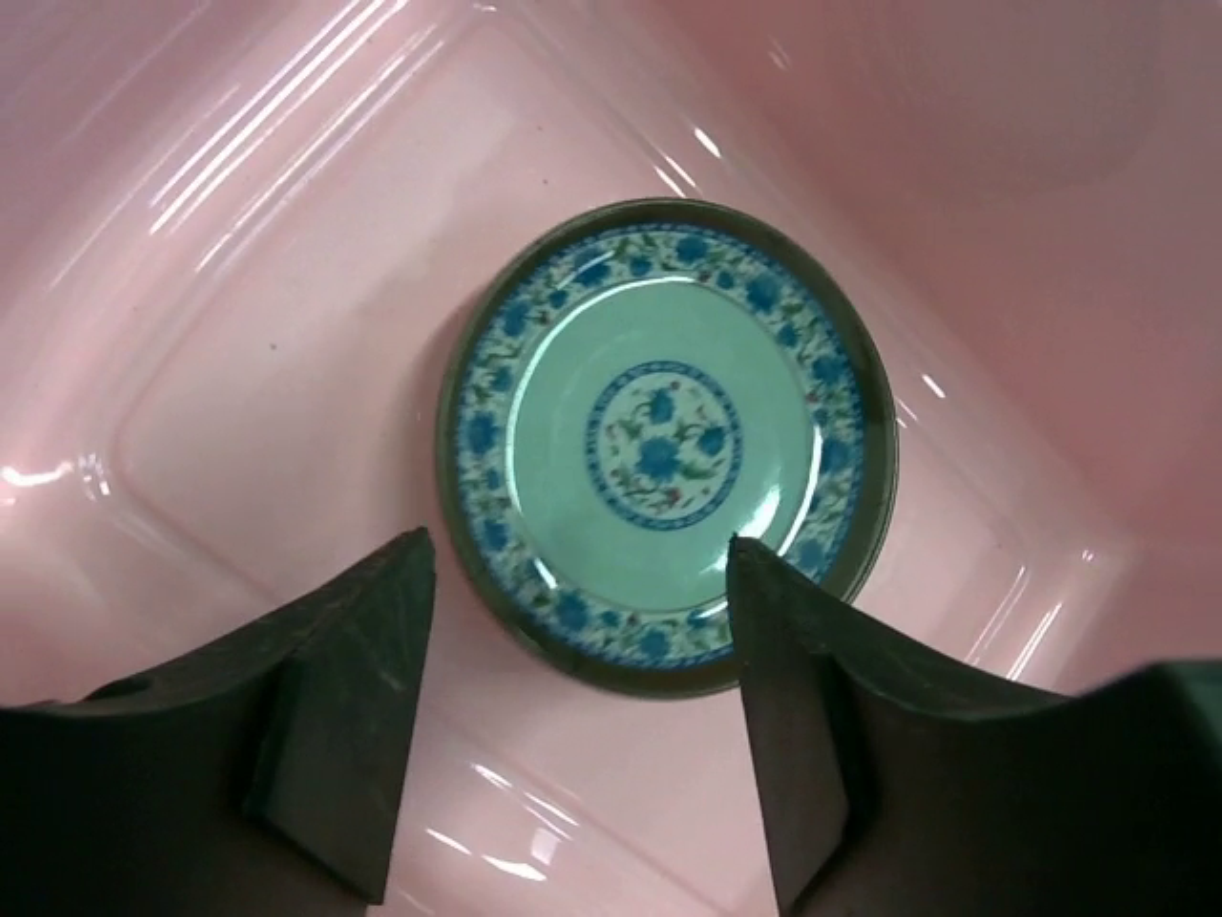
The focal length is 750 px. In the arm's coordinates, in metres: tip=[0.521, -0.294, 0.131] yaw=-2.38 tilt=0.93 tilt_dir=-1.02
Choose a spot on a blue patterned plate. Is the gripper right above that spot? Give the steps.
Blue patterned plate: at (669, 383)
Going straight down, the gripper lands at: (525, 531)
Gap right in the image: about 0.046 m
Gap up in the image: about 0.046 m
Image right, in the arm's axes = (cos(yaw), sin(yaw)) = (cos(-2.38), sin(-2.38)) = (-0.724, -0.690)
Image up, in the arm's axes = (-sin(yaw), cos(yaw)) = (0.690, -0.724)
Move = gap right * image right + gap up * image up = 0.046 * (-0.724, -0.690) + 0.046 * (0.690, -0.724) = (-0.002, -0.065) m
Target = tip + move = (0.521, -0.294) + (-0.002, -0.065) = (0.519, -0.359) m
Length of the move = sqrt((-0.002)^2 + (-0.065)^2) = 0.065 m
Lined up (within 0.02 m)? 0.065 >= 0.02, so no
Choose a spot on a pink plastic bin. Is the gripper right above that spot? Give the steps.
Pink plastic bin: at (264, 199)
Going straight down, the gripper lands at: (525, 531)
Gap right in the image: about -0.077 m
Gap up in the image: about 0.101 m
Image right, in the arm's axes = (cos(yaw), sin(yaw)) = (cos(-2.38), sin(-2.38)) = (-0.724, -0.690)
Image up, in the arm's axes = (-sin(yaw), cos(yaw)) = (0.690, -0.724)
Move = gap right * image right + gap up * image up = -0.077 * (-0.724, -0.690) + 0.101 * (0.690, -0.724) = (0.125, -0.020) m
Target = tip + move = (0.521, -0.294) + (0.125, -0.020) = (0.646, -0.314) m
Length of the move = sqrt(0.125^2 + (-0.020)^2) = 0.127 m
Lined up (within 0.02 m)? 0.127 >= 0.02, so no
